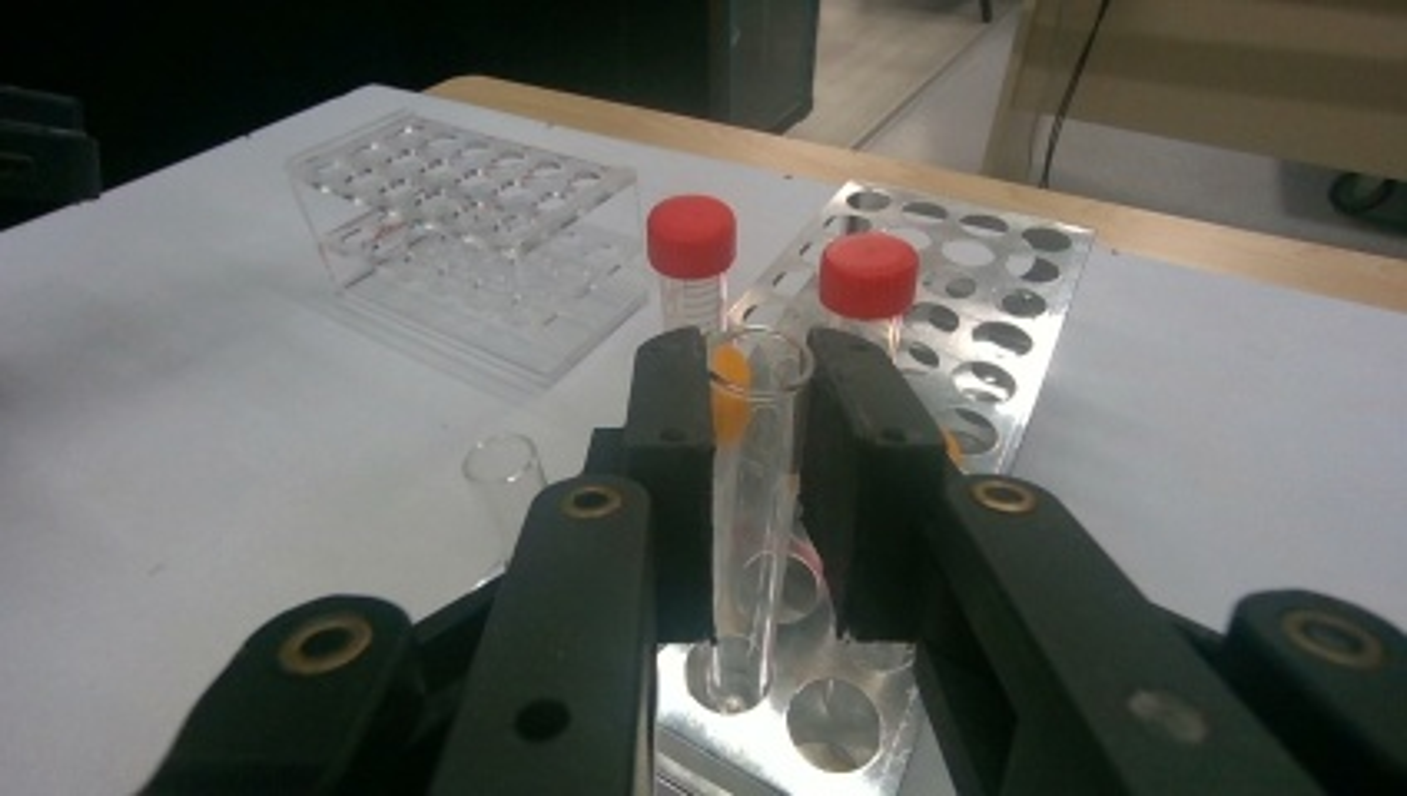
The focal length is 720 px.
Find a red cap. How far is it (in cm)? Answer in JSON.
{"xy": [691, 227], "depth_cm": 16.5}
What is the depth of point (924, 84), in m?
2.573
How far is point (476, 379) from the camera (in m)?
0.338
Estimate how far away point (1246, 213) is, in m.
1.800
